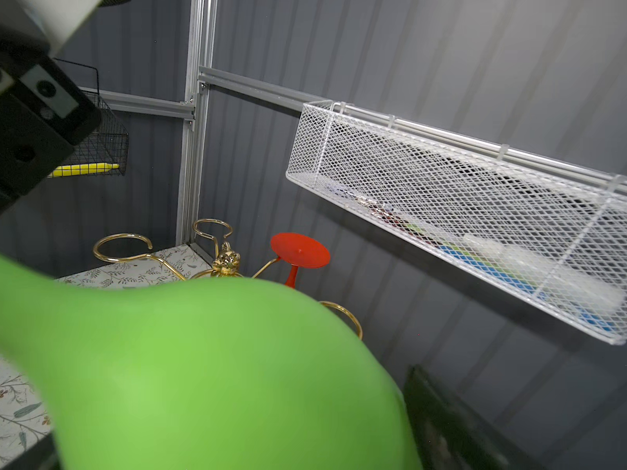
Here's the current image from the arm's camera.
point (508, 208) distance from lens	12.5 inches
point (116, 172)/point (573, 208) farther from lens	Point (116, 172)
depth at point (432, 162)	13.7 inches
3D distance between point (508, 208) and point (432, 162)	3.6 inches
point (50, 35) depth value	3.3 inches
point (157, 154) distance from lens	25.9 inches
depth reading for point (431, 383)	3.4 inches
point (157, 154)–point (50, 35) distance	26.5 inches
